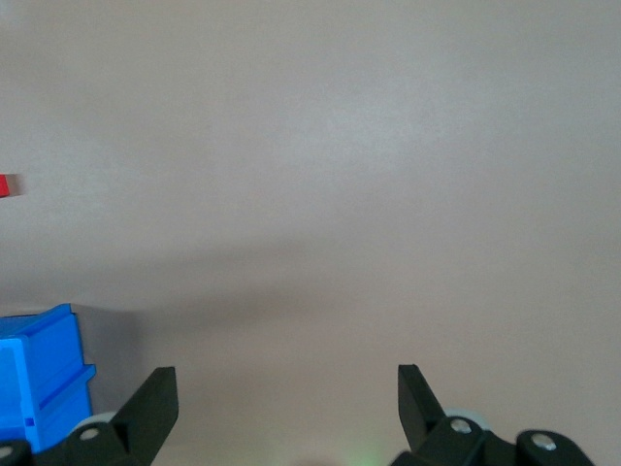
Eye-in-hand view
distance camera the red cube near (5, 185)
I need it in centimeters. approximately 61.8 centimeters
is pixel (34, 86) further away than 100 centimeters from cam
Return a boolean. false
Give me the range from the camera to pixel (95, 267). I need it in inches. approximately 25.5 inches
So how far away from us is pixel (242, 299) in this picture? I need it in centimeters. approximately 65.5 centimeters
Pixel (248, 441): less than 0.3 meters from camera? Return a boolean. false
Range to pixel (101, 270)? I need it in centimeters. approximately 64.9 centimeters
